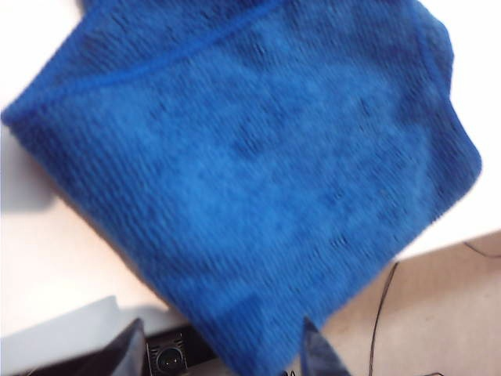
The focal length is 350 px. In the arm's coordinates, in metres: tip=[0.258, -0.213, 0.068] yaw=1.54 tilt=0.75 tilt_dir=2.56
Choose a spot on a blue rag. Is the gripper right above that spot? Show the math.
Blue rag: pixel (260, 148)
Where the gripper would land: (198, 313)
Error right in the picture ≈ 0.022 m
Error up in the picture ≈ 0.058 m
Picture right, in the arm's axes = (cos(yaw), sin(yaw)) = (cos(1.54), sin(1.54)) = (0.031, 1.000)
Picture up, in the arm's axes = (-sin(yaw), cos(yaw)) = (-1.000, 0.031)
Move = error right · picture right + error up · picture up = 0.022 · (0.031, 1.000) + 0.058 · (-1.000, 0.031) = (-0.057, 0.024) m
Goal = tip + move = (0.258, -0.213) + (-0.057, 0.024) = (0.201, -0.189) m
Distance to move = √((-0.057)² + 0.024²) = 0.062 m
Lined up (within 0.02 m)? 0.062 ≥ 0.02, so no
